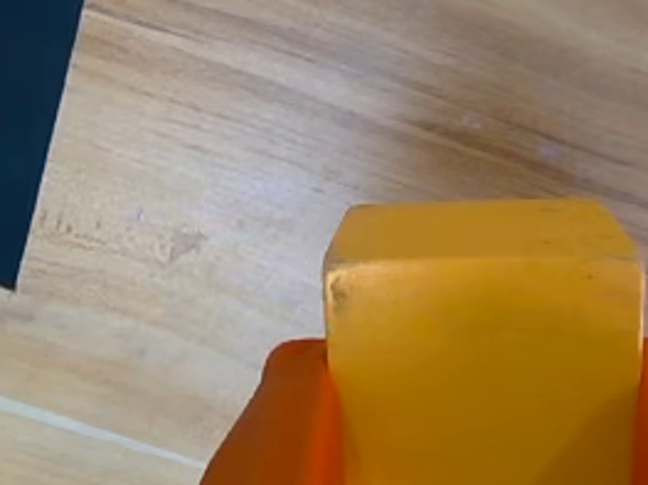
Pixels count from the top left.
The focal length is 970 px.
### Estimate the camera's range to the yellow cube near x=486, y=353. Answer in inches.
Roughly 4.9 inches.

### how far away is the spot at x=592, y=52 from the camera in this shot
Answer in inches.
The camera is 8.1 inches from the spot at x=592, y=52.

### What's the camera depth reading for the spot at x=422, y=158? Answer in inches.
Looks like 8.5 inches.

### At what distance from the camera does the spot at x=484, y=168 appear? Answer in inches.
8.4 inches, roughly.

